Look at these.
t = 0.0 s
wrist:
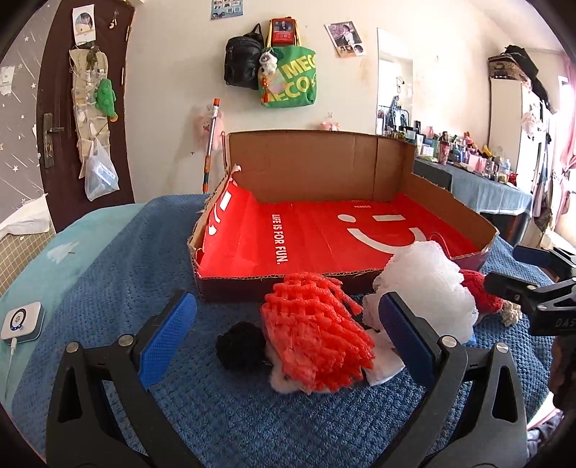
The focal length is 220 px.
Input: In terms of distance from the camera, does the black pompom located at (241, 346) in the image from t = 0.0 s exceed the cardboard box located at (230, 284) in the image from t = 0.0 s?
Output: No.
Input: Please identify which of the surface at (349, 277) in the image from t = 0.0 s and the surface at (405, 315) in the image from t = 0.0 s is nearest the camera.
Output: The surface at (405, 315) in the image from t = 0.0 s.
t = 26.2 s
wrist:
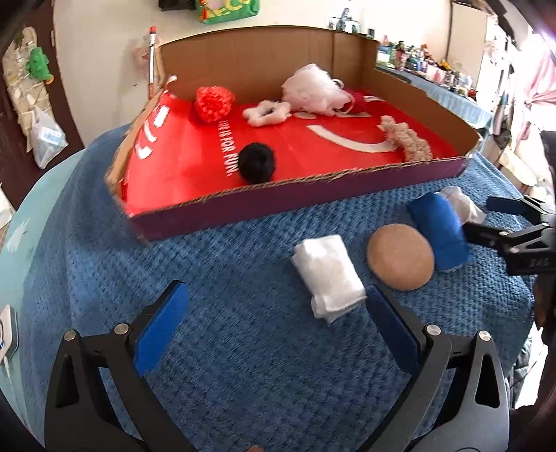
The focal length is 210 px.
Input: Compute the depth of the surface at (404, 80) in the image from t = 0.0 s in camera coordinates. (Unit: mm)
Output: 1142 mm.
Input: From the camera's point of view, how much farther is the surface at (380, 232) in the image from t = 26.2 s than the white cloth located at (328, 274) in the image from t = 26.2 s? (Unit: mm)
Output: 31 mm.
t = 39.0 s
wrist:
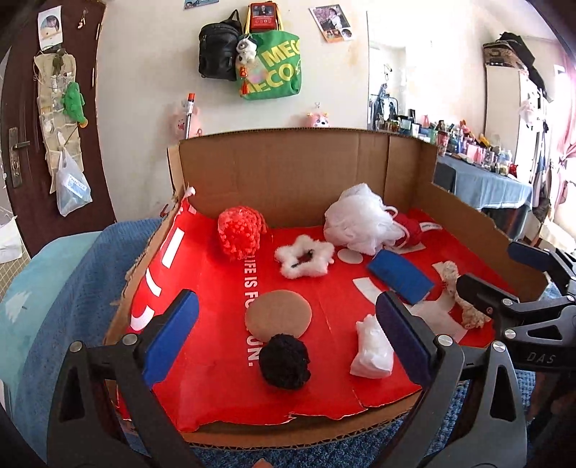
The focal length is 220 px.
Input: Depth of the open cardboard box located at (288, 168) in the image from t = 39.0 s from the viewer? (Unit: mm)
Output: 274 mm.
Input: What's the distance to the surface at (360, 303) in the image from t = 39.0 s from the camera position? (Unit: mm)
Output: 190 mm.
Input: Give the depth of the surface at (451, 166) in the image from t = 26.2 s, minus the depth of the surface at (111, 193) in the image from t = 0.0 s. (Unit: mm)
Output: -911 mm.
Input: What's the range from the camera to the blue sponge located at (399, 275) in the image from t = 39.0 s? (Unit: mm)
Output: 205 mm.
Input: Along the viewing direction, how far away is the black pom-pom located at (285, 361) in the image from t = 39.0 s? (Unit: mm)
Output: 119 mm.
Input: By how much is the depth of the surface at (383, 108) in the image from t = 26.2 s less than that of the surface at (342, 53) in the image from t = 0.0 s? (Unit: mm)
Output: 764 mm.
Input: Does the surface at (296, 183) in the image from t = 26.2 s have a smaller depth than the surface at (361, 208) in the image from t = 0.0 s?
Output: Yes.
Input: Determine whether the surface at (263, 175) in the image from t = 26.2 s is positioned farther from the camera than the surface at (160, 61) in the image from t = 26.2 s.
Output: No.
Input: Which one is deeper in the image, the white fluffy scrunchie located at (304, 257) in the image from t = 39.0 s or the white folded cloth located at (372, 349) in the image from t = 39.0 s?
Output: The white fluffy scrunchie.
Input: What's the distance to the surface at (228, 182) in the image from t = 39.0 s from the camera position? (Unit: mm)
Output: 271 mm.
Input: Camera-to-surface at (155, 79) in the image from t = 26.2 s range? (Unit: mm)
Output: 216 mm.
